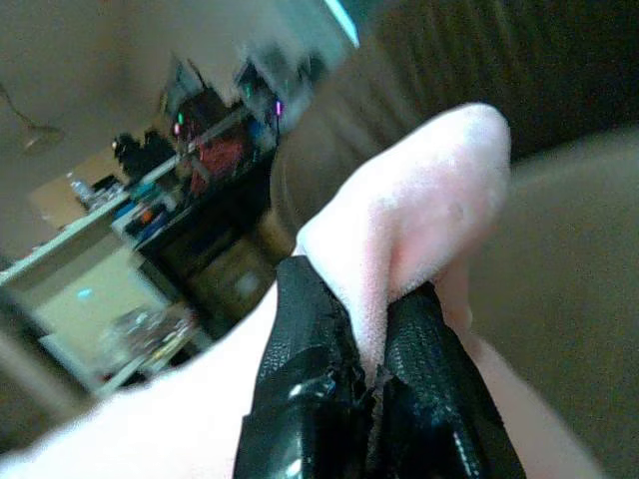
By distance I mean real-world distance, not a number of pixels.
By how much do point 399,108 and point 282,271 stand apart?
632mm

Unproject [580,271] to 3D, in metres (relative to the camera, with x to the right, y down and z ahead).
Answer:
(0.182, 0.025, 0.283)

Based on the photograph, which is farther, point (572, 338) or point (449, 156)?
point (572, 338)

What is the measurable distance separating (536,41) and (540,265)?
0.329m

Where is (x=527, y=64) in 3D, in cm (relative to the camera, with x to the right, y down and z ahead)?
(26.1, -21.7, 50.7)

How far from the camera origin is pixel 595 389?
0.704 ft

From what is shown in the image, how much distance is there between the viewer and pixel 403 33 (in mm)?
636

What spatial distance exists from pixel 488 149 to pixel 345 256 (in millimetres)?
46

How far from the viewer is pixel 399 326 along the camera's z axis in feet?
0.220

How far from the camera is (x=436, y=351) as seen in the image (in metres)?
0.062

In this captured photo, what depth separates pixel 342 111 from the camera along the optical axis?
700 mm

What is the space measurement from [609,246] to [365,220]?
29.2cm

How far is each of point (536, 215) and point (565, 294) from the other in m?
0.130

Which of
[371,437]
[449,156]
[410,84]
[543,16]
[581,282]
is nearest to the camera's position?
[371,437]

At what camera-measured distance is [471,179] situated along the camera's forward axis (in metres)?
0.081

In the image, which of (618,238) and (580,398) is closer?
(580,398)

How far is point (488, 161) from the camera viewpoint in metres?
0.089

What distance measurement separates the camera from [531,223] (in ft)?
1.226

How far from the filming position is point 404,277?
0.240 feet

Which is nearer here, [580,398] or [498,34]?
[580,398]

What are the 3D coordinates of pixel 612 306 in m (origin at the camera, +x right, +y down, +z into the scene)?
(0.178, 0.043, 0.245)

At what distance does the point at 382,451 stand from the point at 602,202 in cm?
36.9

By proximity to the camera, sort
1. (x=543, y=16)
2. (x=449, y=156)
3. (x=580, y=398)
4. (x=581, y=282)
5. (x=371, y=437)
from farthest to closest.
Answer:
(x=543, y=16) → (x=581, y=282) → (x=580, y=398) → (x=449, y=156) → (x=371, y=437)
